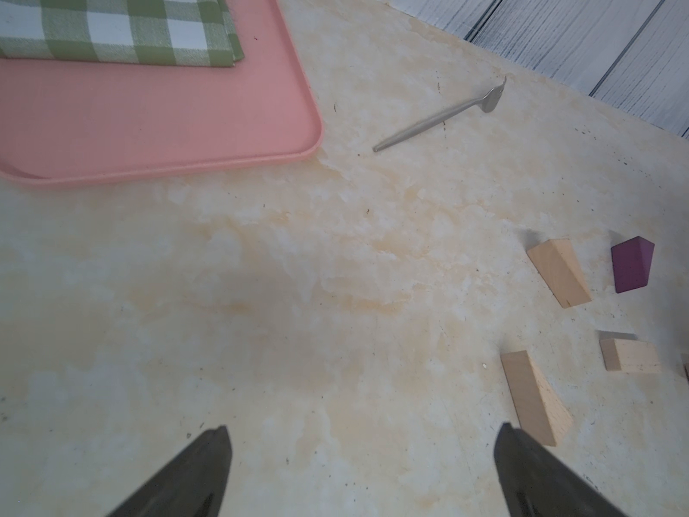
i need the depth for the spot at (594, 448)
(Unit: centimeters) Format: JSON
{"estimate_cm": 23.7}
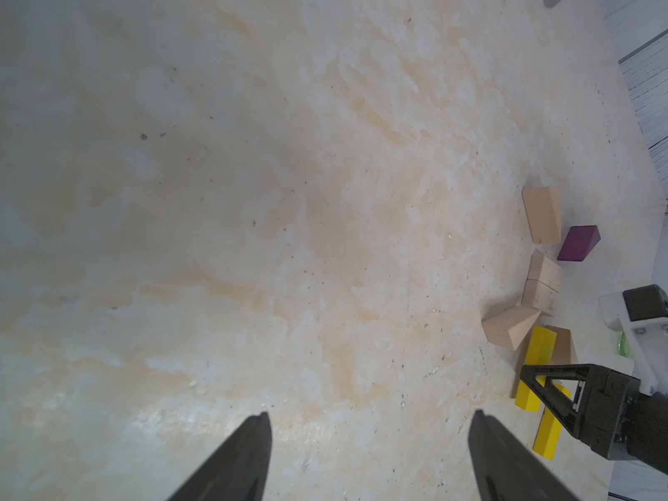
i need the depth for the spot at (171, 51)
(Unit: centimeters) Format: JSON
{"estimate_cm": 14.6}
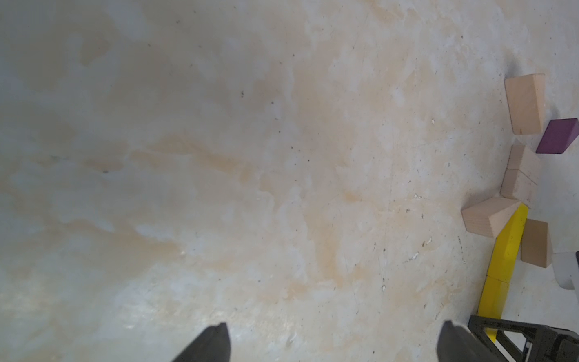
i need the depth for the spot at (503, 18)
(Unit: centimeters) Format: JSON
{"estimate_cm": 25.9}
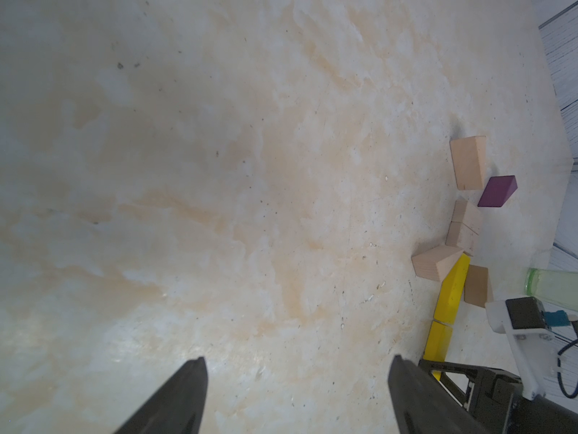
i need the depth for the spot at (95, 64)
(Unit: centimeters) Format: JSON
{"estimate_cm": 12.1}
